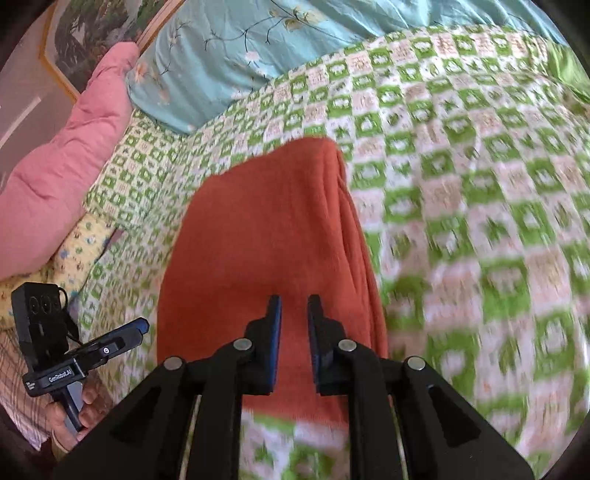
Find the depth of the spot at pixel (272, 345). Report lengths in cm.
Depth: 8.1cm.
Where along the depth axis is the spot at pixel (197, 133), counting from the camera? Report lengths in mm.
It's roughly 572mm from the lens.
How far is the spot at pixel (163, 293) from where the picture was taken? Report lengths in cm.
I'd estimate 23.2cm.
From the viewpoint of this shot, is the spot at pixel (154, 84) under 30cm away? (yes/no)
No.
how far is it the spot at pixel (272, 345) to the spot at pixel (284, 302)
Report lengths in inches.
Around 3.2in, point to point.
